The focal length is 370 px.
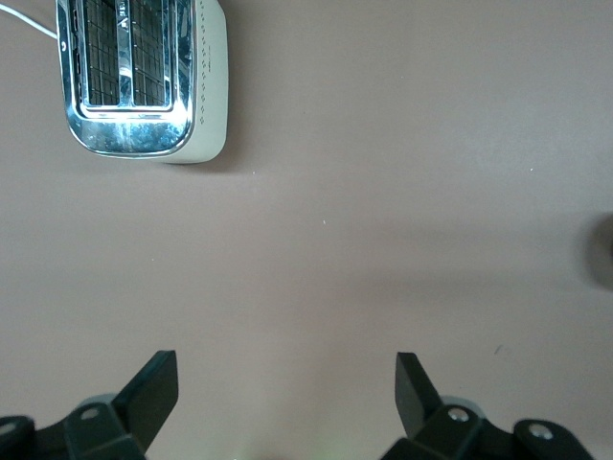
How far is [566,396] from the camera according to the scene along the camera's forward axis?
0.651 meters

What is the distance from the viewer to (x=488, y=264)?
2.028 ft

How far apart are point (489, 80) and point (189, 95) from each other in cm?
45.4

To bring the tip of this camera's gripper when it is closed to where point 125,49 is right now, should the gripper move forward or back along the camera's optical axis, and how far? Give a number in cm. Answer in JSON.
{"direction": "forward", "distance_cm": 25.1}

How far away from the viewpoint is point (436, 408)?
0.113 meters

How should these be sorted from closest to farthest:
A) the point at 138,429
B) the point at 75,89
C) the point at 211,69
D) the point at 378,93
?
the point at 138,429, the point at 75,89, the point at 211,69, the point at 378,93

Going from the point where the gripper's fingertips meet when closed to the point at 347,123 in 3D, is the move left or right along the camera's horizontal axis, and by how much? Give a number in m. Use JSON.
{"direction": "right", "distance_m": 0.070}

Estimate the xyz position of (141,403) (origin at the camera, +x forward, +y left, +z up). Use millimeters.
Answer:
(120, 55, -55)

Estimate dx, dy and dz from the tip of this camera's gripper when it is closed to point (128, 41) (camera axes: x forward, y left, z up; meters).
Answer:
(0.251, 0.194, 0.279)

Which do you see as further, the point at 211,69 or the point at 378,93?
the point at 378,93

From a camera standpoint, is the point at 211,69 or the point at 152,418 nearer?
the point at 152,418

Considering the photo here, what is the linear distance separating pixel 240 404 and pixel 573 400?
59.1 centimetres

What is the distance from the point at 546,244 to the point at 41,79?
86.6 centimetres

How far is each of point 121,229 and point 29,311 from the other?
0.755 feet

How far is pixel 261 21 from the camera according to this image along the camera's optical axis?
0.570 m

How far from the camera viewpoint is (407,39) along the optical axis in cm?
56.9

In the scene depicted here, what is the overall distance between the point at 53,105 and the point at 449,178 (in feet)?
2.143

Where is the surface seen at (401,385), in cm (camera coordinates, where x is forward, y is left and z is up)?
(14.3, -3.6, -5.9)

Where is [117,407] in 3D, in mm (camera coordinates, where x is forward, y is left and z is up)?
(115, 60, -54)

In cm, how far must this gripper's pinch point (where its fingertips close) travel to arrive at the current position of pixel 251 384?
54.6

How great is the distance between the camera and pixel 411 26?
56.6 centimetres

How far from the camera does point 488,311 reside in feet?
2.069

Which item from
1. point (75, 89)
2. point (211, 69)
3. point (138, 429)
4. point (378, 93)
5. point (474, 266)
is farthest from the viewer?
point (474, 266)

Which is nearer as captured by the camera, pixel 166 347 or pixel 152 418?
pixel 152 418

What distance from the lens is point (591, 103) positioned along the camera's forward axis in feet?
1.892

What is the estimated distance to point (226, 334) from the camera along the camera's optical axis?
25.50 inches

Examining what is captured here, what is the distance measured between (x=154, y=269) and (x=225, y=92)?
0.316 m
